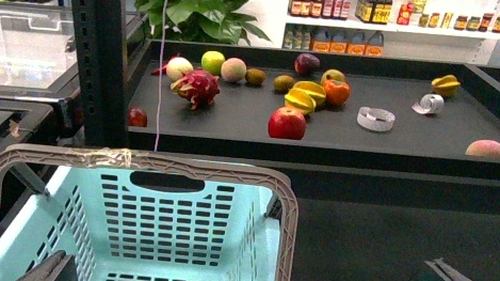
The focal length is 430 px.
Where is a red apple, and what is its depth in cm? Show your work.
Pixel: (286, 122)
Edges: (269, 121), (306, 124)
Size in the image = √((306 - 269)² + (124 - 121)²) = 37 px
Real size ≈ 9.4 cm
Distance = focal length · real size / size in the image = 430 · 9.4 / 37 = 109.2 cm
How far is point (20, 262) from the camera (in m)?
0.44
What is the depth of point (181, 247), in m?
0.67
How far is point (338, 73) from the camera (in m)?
1.38
